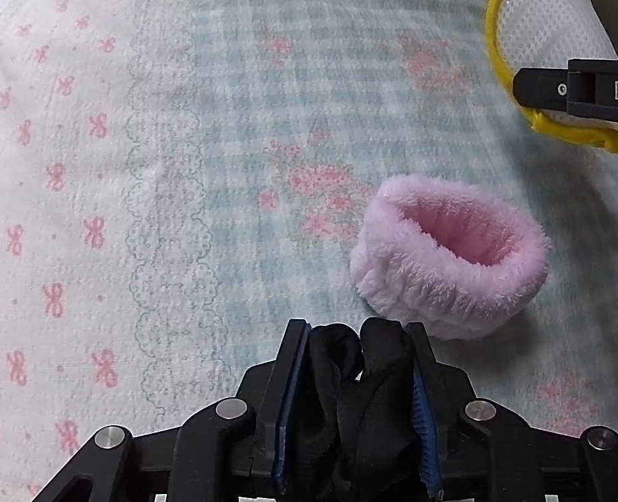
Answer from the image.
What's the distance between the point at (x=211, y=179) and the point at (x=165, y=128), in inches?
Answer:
1.6in
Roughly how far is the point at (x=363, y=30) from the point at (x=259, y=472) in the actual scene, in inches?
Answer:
9.6in
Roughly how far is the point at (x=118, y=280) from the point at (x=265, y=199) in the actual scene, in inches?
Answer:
3.0in
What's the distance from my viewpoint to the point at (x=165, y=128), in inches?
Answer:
7.5in
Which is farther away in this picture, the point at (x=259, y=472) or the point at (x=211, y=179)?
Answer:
the point at (x=211, y=179)
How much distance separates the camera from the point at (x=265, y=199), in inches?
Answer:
7.2in
